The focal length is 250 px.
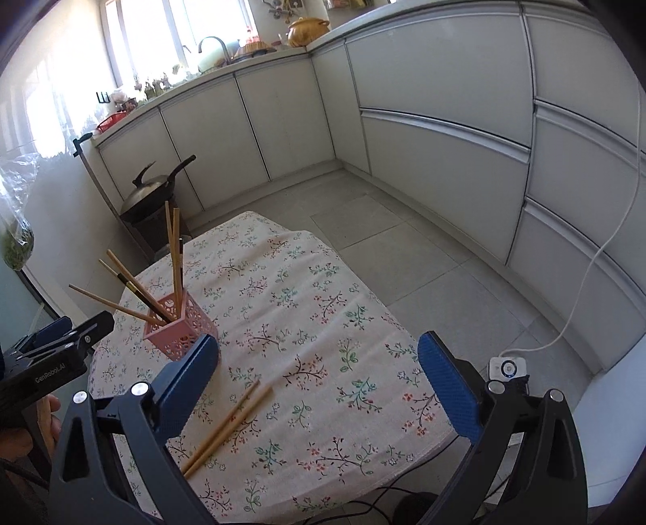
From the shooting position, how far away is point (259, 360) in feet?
1.069

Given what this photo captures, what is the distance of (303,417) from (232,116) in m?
1.277

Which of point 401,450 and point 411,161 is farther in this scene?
point 411,161

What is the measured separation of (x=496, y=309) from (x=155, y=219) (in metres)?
1.307

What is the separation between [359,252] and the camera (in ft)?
2.800

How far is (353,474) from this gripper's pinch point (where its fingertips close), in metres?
0.191

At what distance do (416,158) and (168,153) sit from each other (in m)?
1.139

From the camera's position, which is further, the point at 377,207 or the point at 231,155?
the point at 231,155

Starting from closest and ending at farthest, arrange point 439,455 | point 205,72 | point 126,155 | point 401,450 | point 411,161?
point 401,450 < point 439,455 < point 411,161 < point 126,155 < point 205,72

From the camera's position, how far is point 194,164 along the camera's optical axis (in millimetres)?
1091

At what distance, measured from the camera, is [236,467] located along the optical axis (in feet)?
0.698

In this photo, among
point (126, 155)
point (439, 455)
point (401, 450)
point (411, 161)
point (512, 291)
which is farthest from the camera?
point (126, 155)

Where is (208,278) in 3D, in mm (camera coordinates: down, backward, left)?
(24, -477, 226)

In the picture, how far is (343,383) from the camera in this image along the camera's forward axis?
27.7 centimetres

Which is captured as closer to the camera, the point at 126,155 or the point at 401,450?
the point at 401,450

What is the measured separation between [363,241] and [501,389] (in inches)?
33.33

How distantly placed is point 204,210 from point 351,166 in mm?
863

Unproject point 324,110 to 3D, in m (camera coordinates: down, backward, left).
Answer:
(-0.855, -1.167, -0.031)

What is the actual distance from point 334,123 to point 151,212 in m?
0.993

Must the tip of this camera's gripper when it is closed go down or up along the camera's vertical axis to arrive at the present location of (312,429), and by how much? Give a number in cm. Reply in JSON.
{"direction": "down", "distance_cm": 14.8}

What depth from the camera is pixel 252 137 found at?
3.718 feet

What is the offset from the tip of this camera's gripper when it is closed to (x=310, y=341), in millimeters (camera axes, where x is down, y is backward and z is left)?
(65, -202, 13)

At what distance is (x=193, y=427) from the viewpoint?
0.848 feet

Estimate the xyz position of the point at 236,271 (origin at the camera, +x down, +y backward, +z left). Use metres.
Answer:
(0.009, -0.481, 0.166)

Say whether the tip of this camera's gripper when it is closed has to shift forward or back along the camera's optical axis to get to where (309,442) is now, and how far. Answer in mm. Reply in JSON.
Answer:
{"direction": "forward", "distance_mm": 100}

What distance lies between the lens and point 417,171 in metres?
0.755

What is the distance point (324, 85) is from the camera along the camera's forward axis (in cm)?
101.8
